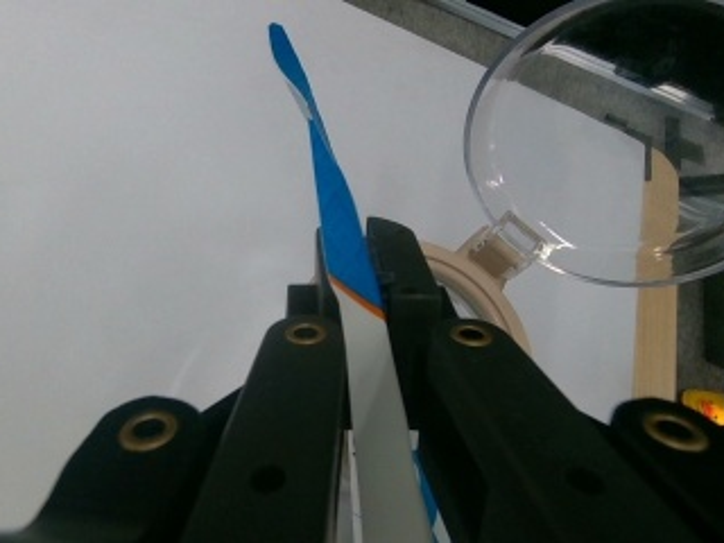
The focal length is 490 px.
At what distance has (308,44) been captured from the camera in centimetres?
31.8

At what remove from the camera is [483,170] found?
0.496ft

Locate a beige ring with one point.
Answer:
(467, 281)

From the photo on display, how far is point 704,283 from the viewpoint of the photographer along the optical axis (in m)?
1.22

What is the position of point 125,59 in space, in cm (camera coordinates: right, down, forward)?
(-13.7, -12.3, 27.4)

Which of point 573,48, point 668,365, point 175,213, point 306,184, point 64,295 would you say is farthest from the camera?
point 668,365

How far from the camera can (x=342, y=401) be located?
6.7 cm

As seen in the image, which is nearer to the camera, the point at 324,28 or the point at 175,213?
the point at 175,213

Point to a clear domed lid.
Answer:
[639,136]

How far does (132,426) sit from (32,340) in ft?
0.60

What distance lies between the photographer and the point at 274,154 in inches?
10.92

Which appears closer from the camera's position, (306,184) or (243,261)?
(243,261)

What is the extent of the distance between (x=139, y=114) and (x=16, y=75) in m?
0.07

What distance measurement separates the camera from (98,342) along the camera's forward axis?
211 millimetres

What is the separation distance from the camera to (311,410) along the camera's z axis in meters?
0.06

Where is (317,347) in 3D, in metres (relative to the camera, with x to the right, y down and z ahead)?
(-0.007, 0.012, 0.076)

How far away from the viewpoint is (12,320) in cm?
20.4

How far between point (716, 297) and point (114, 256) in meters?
1.37

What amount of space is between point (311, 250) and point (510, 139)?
5.41 inches
